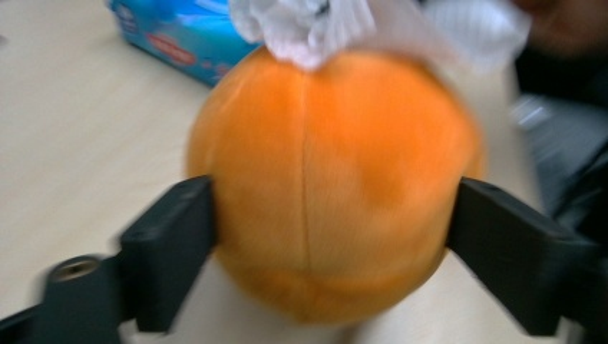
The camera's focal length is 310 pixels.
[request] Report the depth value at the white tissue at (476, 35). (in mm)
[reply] 99
